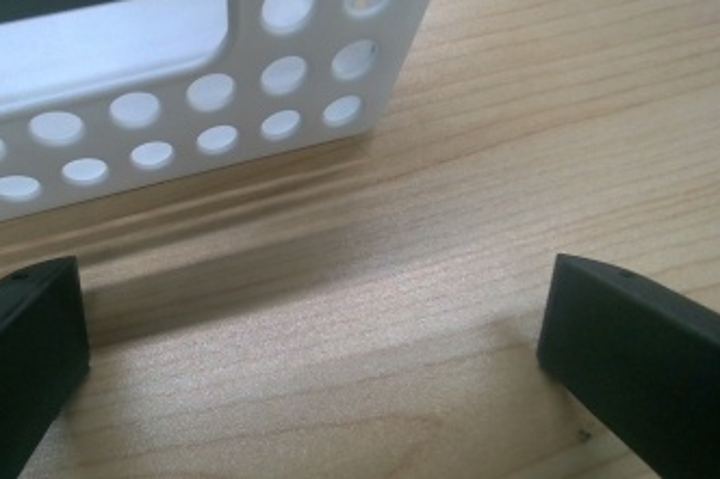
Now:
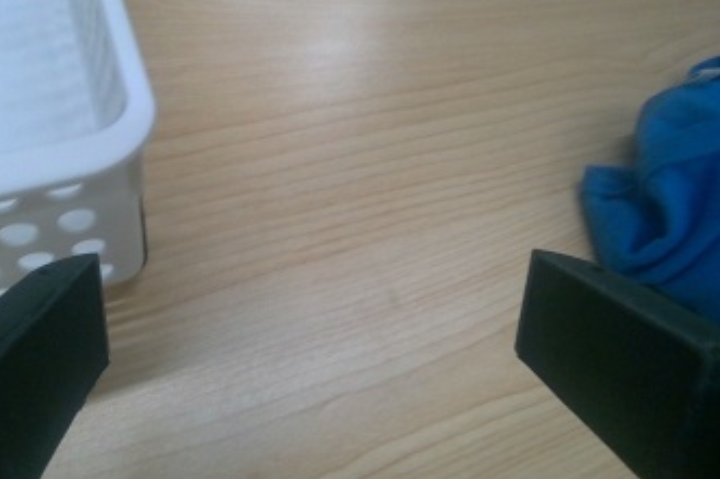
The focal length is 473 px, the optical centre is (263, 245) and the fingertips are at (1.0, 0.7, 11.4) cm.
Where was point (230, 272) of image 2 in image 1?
[490, 129]
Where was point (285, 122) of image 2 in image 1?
out of view
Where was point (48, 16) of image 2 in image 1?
out of view
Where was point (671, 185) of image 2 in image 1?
out of view
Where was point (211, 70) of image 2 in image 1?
out of view
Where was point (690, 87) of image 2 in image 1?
out of view
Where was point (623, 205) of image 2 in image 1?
out of view
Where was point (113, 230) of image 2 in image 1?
[393, 31]
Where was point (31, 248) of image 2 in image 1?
[290, 46]
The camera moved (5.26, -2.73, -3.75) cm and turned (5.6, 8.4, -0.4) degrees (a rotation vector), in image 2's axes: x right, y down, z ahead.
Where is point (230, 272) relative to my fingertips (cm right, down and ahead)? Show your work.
In image 1: (490, 129)
Lens distortion: small
With the camera's turn undone = (490, 129) rotated by (-5.6, -8.4, 0.4) degrees = (407, 183)
Shift in x = 407 − 230 = 177 px
Pixels from centre = 407 − 263 = 144 px
Depth = (focal length × move right − pixels from centre × move ahead) ÷ shift = (473 × 5.26 − 144 × (-3.75)) ÷ 177 = (2487.98 − (-540)) ÷ 177 = 3027.98 ÷ 177 = 17.1 cm
Right of the camera = (x − centre x) × depth ÷ focal length = (230 − 263) × 17.1 ÷ 473 = -1.2 cm
Down from the camera = (y − centre y) × depth ÷ focal length = (272 − 245) × 17.1 ÷ 473 = 1.0 cm
From the fingertips = (right, down, depth) − fingertips = (-1.2, 1.0, 17.1) − (1.0, 0.7, 11.4) = (-2.2, 0.3, 5.7) cm
Between the fingers? no
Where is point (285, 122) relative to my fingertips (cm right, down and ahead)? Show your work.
In image 1: out of view, so can't triangulate
Depth by eye ≈ 21.3 cm
Right of the camera = (x − centre x) × depth ÷ focal length = (285 − 263) × 21.3 ÷ 473 = 1.0 cm
Down from the camera = (y − centre y) × depth ÷ focal length = (122 − 245) × 21.3 ÷ 473 = -5.5 cm
From the fingertips = (right, down, depth) − fingertips = (1.0, -5.5, 21.3) − (1.0, 0.7, 11.4) = (0.0, -6.2, 9.9) cm
Between the fingers? no
